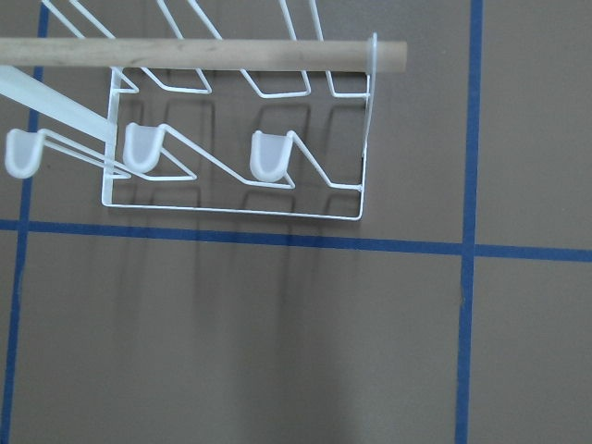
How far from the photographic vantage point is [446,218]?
0.353 meters

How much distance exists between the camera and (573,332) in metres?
0.337

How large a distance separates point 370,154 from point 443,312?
0.144 meters

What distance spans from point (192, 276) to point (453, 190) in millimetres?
234

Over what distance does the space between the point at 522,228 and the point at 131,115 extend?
350 mm

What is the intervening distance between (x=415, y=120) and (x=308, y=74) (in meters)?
0.101

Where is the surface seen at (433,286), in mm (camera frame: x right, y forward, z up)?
(112, 352, -54)

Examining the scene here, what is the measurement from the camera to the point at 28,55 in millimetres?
212

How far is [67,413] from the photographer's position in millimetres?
384

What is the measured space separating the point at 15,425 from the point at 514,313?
450 millimetres

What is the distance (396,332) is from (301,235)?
113 millimetres

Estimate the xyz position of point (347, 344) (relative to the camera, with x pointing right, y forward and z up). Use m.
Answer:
(0.042, 0.358, -0.104)

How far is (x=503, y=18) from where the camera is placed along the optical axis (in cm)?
35.6

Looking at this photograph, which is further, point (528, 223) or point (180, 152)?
point (180, 152)

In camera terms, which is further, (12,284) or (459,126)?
(12,284)

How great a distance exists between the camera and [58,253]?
39.3 centimetres

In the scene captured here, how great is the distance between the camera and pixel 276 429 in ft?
1.184

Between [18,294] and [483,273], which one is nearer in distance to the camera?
[483,273]

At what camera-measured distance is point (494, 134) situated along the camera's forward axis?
1.157 feet

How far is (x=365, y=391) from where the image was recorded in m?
0.354

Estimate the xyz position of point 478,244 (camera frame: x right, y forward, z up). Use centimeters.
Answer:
(14.8, 34.9, -2.0)
